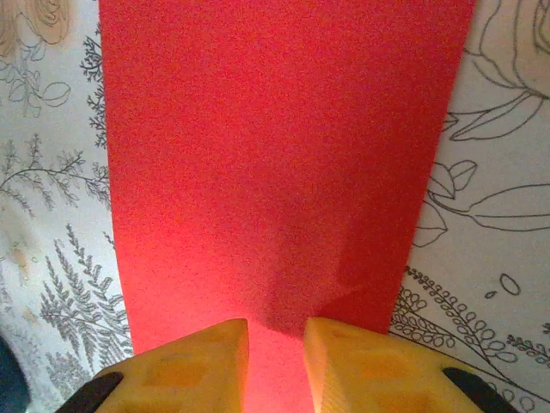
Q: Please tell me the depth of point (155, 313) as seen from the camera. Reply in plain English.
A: 12.9cm or so.
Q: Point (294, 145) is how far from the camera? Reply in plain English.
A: 7.7cm or so.
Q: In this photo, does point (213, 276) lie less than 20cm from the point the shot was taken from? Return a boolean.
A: true
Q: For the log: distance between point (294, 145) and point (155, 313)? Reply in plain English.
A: Close to 9.1cm.
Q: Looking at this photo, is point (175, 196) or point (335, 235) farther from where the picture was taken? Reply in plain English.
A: That's point (175, 196).
